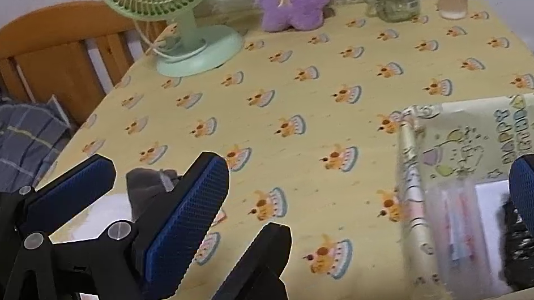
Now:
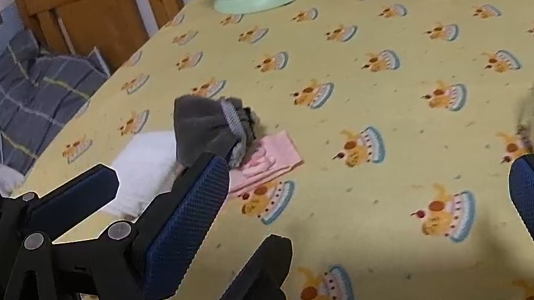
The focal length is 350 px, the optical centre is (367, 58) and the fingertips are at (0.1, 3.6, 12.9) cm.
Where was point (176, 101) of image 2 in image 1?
[127, 174]
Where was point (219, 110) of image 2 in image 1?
[159, 181]
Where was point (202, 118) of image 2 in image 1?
[147, 188]
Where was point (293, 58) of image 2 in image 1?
[221, 124]
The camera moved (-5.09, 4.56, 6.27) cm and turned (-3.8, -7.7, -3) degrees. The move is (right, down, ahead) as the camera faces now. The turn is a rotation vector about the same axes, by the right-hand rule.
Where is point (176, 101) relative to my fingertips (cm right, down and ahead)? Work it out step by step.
Same point in image 1: (127, 174)
Lens distortion: too large to triangulate
Depth by eye ≈ 20.9 cm
Right of the camera ≈ -12.9 cm
Down from the camera ≈ 2.9 cm
Offset = (right, down, depth) - fingertips = (-12.9, 2.9, 20.9) - (0.1, 3.6, 12.9) = (-13.0, -0.7, 8.0) cm
If I closed now, would that point be between the fingertips? no
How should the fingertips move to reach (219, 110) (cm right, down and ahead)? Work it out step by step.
Same point in image 1: (159, 181)
Lens distortion: too large to triangulate
Depth by eye ≈ 21.7 cm
Right of the camera ≈ -9.9 cm
Down from the camera ≈ 3.5 cm
Offset = (right, down, depth) - fingertips = (-9.9, 3.5, 21.7) - (0.1, 3.6, 12.9) = (-10.0, -0.1, 8.8) cm
If I closed now, would that point be between the fingertips? no
